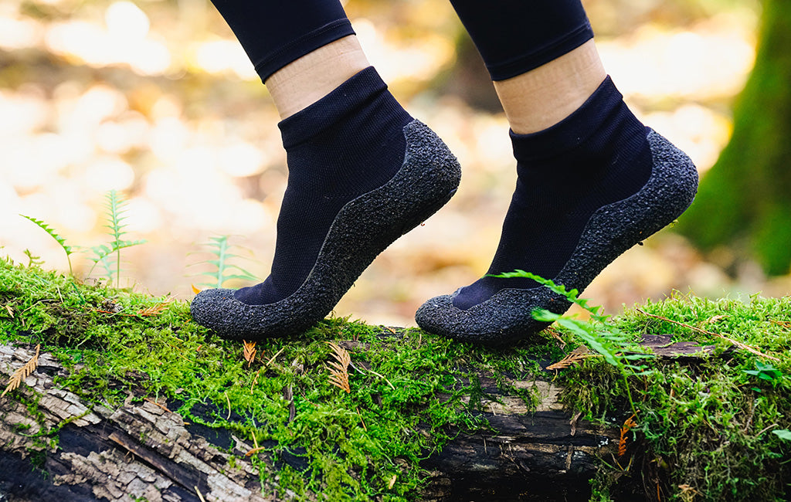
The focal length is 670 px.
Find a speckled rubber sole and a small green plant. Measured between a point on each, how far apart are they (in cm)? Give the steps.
Speckled rubber sole: pixel (584, 259), depth ≈ 50.8 cm
Small green plant: pixel (592, 330), depth ≈ 43.8 cm
Gap across the image ≈ 4.8 cm
Depth gap = 50.8 - 43.8 = 7.0 cm
Total distance = √(gap across the image² + depth gap²) = √(4.8² + 7.0²) = 8.5 cm
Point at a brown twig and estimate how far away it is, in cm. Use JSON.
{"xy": [714, 335], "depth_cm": 49.8}
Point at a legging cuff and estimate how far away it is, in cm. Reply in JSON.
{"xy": [302, 46], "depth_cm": 47.5}
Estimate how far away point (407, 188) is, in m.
0.507
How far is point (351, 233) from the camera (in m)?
0.517
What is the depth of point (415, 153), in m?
0.508
